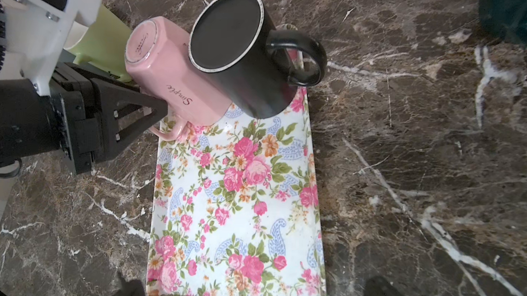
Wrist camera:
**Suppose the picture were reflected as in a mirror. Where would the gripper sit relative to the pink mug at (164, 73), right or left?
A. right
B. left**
B

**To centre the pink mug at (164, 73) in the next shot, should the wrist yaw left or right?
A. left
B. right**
A

